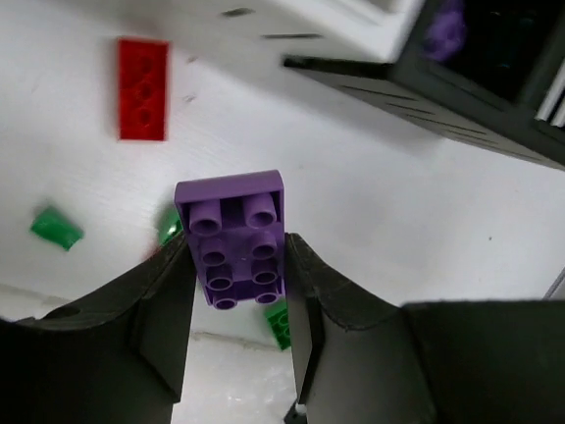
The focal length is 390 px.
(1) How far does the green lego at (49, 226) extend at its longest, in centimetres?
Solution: 3.1
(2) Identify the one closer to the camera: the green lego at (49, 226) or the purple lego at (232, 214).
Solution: purple lego
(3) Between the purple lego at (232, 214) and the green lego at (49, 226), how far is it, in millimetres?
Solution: 189
